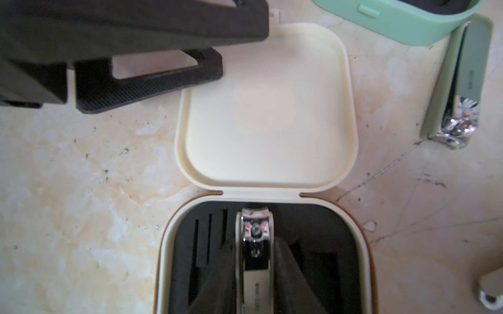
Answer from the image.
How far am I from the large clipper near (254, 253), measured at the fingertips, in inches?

0.2 inches

